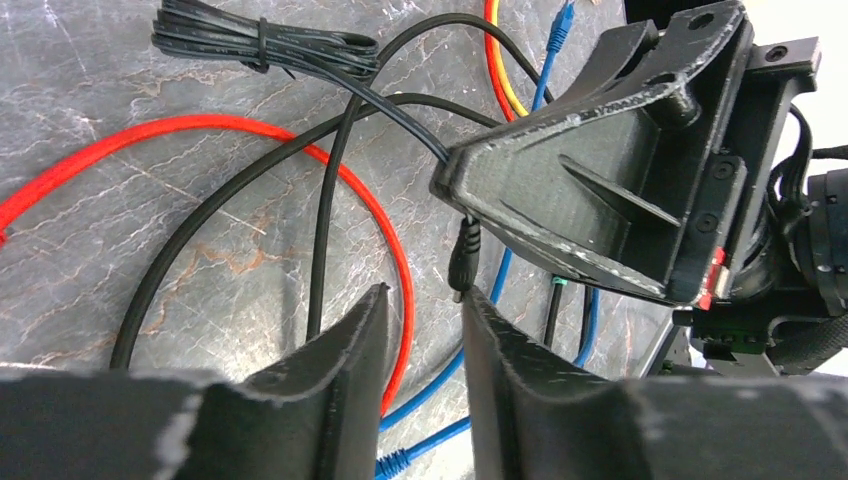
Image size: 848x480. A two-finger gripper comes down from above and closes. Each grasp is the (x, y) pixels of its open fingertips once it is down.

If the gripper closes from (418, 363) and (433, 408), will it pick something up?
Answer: Yes

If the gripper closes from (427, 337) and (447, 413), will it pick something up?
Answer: Yes

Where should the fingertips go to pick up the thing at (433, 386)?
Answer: [[413, 370], [429, 408]]

